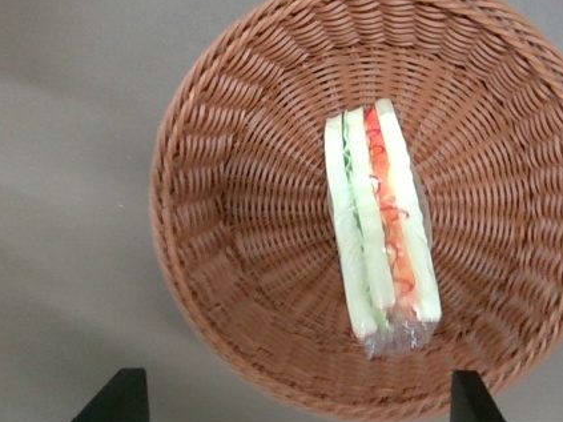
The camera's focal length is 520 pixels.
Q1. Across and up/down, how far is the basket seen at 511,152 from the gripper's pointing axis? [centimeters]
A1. Aligning the claw with the basket seen at 511,152 in the tool frame takes 13.0 centimeters to the right and 6.1 centimeters up.

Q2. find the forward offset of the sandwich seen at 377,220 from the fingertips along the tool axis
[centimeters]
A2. Estimated 12.8 centimeters.

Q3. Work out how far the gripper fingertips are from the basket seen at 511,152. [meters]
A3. 0.247 meters in a straight line.

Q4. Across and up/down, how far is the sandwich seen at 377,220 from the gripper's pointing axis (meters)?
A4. Move the gripper 0.033 meters to the right and 0.027 meters up.

